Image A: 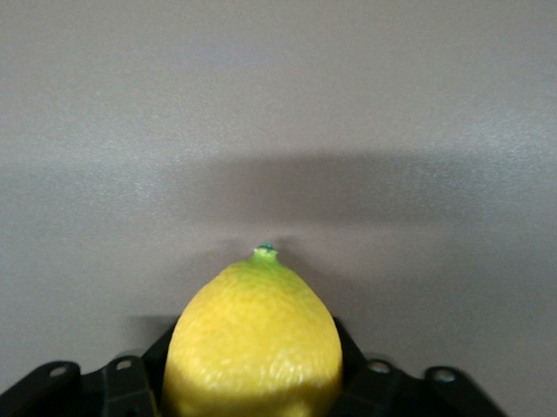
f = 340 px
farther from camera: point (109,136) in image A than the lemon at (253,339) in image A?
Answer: Yes.
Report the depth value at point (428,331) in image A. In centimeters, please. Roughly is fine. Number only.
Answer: 15
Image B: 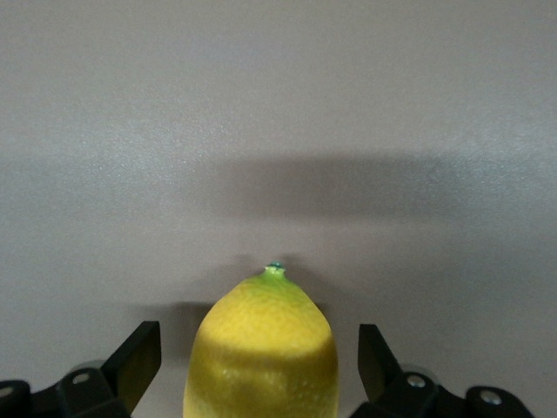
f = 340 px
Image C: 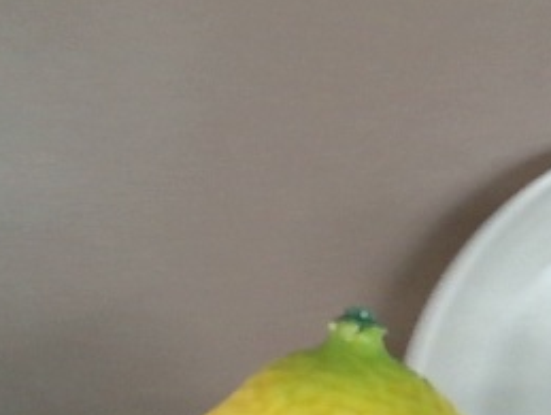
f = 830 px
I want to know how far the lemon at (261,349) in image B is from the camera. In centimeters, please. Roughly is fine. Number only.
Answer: 12
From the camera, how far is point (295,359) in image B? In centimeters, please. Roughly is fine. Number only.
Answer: 12
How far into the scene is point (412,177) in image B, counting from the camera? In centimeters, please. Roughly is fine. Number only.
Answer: 16
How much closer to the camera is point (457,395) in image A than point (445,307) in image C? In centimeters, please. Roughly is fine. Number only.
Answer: 14
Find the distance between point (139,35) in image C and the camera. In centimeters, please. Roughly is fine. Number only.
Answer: 26
